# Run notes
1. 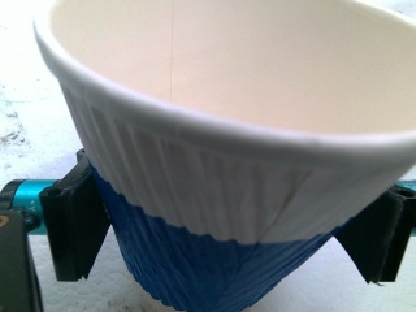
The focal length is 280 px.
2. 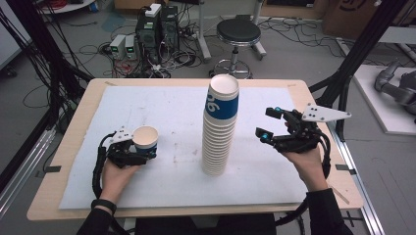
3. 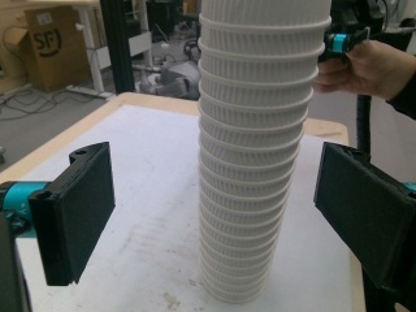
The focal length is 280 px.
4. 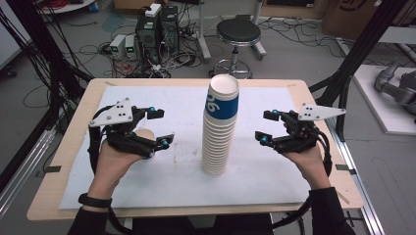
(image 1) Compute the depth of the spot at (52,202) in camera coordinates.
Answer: 6.8 centimeters
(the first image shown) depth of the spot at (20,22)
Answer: 21.1 centimeters
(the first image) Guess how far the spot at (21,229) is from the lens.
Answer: 6.0 centimeters
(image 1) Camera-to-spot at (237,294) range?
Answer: 7.5 centimeters
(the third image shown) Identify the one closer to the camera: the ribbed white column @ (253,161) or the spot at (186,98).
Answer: The ribbed white column @ (253,161)
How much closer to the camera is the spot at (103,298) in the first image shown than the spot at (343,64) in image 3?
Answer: 22.8 centimeters
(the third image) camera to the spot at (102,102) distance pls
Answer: 218.5 centimeters
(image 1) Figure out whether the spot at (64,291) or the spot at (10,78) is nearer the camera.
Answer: The spot at (64,291)
